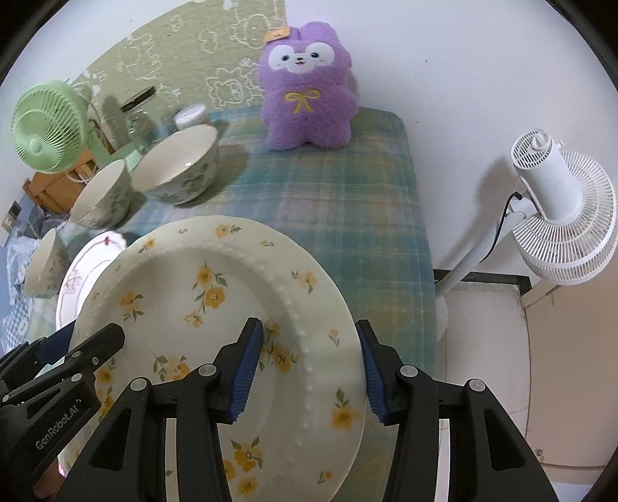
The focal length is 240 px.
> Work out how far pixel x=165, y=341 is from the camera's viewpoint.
132 mm.
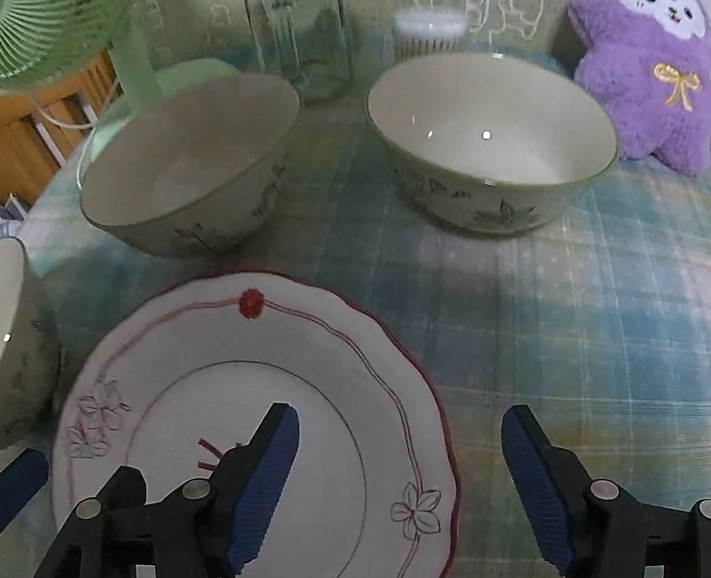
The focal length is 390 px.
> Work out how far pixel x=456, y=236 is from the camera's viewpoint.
208 mm.
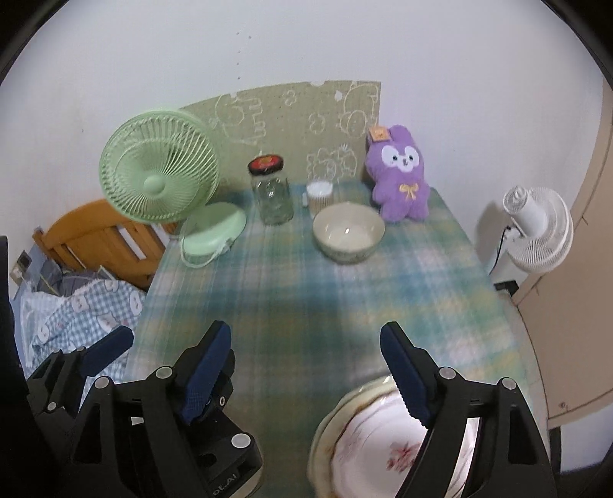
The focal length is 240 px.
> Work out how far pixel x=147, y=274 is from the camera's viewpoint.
794 mm.
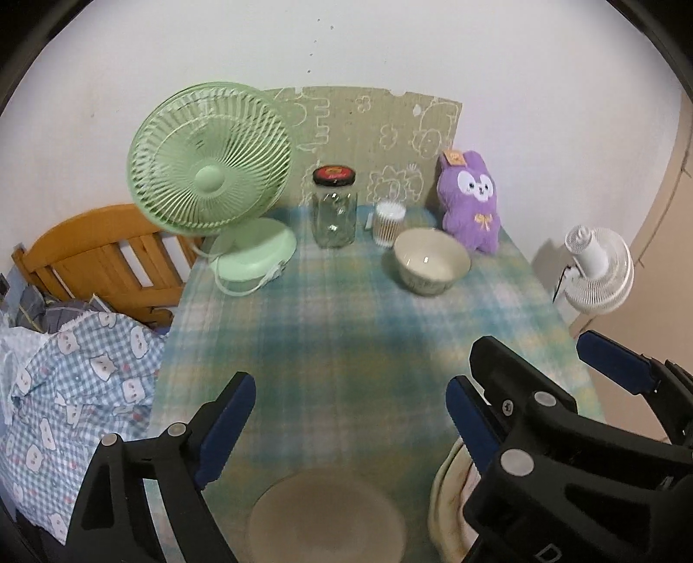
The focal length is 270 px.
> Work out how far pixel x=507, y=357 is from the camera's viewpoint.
79 mm.
